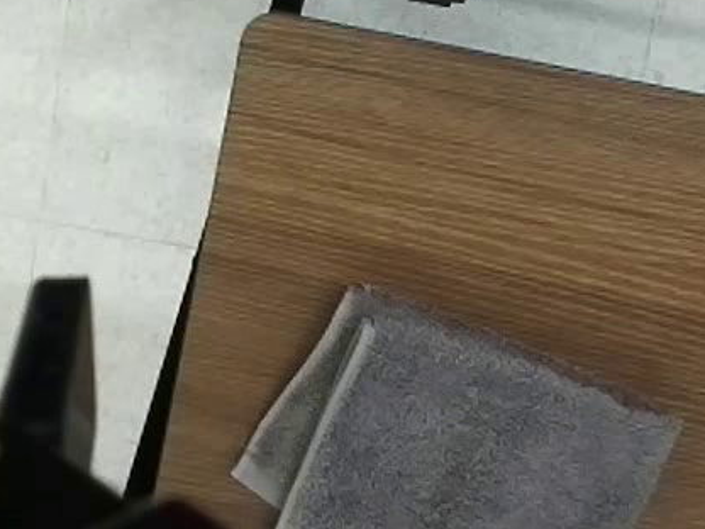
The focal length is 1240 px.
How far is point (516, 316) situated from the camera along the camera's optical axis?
0.65 metres

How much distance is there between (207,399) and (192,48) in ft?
2.70

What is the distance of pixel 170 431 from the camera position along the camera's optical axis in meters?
0.68

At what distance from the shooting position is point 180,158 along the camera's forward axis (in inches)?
57.28

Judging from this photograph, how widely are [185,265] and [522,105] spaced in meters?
0.91

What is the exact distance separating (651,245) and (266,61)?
21.3 centimetres

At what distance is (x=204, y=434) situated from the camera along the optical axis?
68.0cm

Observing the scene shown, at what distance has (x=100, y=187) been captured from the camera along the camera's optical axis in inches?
57.71

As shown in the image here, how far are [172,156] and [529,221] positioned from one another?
0.88m

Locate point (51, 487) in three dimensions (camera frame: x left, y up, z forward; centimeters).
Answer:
(2.6, -1.9, 10.6)

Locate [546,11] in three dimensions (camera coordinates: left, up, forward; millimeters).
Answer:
(-214, 284, 1399)

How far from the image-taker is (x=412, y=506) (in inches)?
24.56

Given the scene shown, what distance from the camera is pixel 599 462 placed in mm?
621

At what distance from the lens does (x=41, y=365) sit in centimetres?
12.9

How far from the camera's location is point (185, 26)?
1415 millimetres

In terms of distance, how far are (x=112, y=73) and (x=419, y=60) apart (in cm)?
87.4

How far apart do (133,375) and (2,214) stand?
0.25 meters

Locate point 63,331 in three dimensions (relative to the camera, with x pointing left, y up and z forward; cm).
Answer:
(3.2, -0.7, 13.6)
